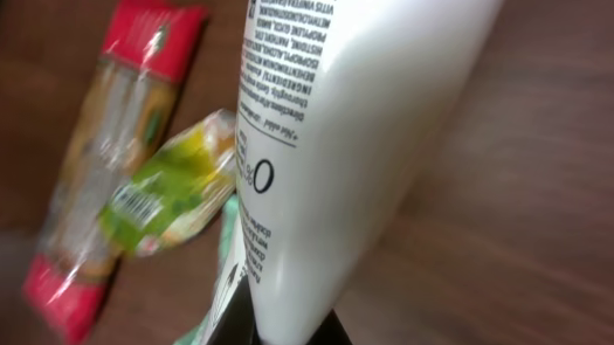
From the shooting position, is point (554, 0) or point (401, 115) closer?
point (401, 115)

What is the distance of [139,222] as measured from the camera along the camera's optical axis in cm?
27.3

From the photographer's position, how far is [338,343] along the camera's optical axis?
0.209 feet

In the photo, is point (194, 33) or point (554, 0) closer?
point (554, 0)

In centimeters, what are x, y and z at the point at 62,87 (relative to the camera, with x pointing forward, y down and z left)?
(36.4, -8.7, 24.8)

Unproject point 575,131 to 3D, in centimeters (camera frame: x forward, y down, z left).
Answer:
(23.1, -2.4, -15.6)

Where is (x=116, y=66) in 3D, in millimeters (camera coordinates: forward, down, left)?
(295, -87, 155)

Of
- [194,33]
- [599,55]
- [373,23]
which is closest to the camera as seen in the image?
[373,23]

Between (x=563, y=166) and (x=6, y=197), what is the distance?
1.648ft

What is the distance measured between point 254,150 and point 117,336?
1.124 ft

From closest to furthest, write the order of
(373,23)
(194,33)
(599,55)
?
(373,23) < (599,55) < (194,33)

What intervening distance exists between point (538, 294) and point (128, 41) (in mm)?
338

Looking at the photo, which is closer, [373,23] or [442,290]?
[373,23]

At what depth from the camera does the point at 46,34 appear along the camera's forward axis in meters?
0.374

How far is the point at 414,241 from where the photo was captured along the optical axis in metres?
0.258

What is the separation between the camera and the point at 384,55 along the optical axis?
6.2cm

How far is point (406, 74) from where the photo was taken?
0.207 ft

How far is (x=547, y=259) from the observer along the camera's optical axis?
234mm

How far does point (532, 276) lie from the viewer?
236mm

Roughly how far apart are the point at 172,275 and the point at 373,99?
299 millimetres

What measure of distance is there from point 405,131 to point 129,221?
0.837 feet

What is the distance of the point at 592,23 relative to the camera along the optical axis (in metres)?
0.229

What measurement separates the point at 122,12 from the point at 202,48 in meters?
0.072
